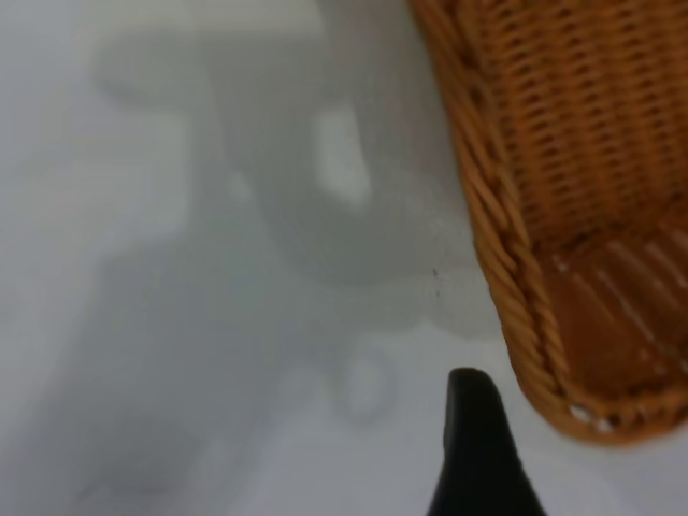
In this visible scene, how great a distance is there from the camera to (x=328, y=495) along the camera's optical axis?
289mm

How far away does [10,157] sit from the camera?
0.804 ft

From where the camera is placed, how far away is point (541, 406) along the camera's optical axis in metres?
0.196

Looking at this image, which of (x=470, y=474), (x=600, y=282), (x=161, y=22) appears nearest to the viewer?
(x=470, y=474)

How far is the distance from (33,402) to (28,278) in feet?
0.162

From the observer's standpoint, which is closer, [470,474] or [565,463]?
[470,474]

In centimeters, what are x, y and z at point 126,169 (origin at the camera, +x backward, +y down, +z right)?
(-25.3, -3.7, -8.6)

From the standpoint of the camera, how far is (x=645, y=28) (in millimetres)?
265

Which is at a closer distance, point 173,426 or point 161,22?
point 161,22

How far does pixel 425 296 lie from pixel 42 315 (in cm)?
15.3

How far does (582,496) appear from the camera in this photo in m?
0.311

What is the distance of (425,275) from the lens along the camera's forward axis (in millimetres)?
279

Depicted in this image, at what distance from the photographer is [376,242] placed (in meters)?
0.274

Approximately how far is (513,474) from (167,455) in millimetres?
214

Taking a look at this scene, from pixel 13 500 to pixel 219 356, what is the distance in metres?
0.100

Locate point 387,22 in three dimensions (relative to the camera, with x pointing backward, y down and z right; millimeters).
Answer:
(-260, -96, 14)

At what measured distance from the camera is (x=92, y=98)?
0.810 ft

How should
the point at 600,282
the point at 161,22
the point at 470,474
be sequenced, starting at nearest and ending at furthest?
the point at 470,474
the point at 161,22
the point at 600,282

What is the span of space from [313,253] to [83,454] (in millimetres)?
123

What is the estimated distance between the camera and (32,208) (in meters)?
0.249

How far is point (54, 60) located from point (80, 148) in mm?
32

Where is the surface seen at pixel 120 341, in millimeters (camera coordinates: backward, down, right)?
(-263, 30, -91)
